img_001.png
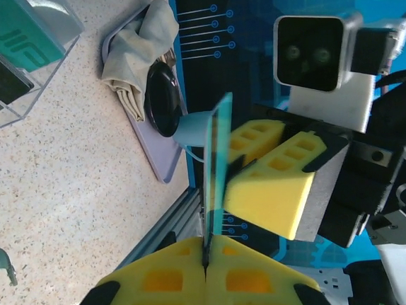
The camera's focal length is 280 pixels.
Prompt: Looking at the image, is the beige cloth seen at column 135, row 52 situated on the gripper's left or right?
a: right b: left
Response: b: left

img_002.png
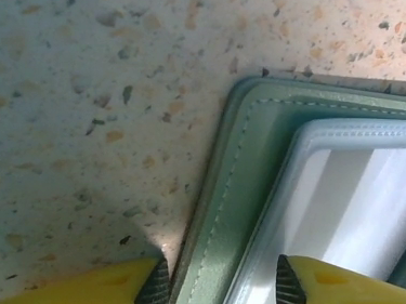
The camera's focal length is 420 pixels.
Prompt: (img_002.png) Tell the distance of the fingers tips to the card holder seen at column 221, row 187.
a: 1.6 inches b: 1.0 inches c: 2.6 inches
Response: b: 1.0 inches

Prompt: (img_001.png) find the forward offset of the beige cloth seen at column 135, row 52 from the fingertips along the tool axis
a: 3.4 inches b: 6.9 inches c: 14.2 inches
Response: c: 14.2 inches

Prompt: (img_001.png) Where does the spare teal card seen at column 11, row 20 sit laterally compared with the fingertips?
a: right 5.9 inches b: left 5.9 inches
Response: b: left 5.9 inches

